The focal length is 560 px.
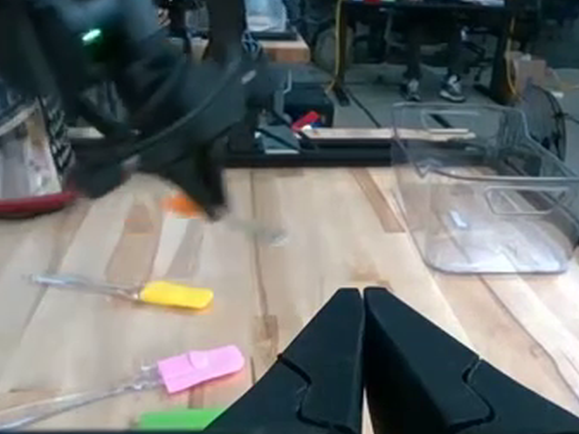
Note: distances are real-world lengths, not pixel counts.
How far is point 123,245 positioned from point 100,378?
0.641 feet

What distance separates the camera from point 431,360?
73mm

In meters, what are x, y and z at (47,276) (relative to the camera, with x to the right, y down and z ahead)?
(-0.219, 0.054, 0.522)

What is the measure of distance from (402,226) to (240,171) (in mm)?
248

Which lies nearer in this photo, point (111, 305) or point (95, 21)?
point (95, 21)

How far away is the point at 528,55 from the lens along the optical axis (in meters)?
3.747

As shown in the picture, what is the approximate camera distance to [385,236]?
60.6cm

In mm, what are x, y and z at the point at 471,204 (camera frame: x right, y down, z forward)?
(165, -12, 501)

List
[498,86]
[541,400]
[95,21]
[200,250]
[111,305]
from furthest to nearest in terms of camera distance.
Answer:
[498,86], [200,250], [111,305], [95,21], [541,400]

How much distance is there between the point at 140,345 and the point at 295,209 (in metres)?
0.278

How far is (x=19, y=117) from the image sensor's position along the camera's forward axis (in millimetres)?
603

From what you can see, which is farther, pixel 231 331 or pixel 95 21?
pixel 231 331

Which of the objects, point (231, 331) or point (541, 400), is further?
point (231, 331)

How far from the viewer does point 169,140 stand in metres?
0.394

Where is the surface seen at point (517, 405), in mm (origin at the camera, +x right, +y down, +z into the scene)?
(25, 21, 61)

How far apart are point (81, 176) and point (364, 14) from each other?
3716mm

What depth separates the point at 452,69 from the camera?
4.046m

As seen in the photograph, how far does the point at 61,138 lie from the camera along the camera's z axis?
2.122 ft

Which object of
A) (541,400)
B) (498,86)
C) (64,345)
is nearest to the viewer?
(541,400)

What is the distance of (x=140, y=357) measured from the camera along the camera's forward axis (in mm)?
422

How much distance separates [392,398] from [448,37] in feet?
13.830

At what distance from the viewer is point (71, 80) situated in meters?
0.339

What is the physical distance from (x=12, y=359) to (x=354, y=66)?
3.838m
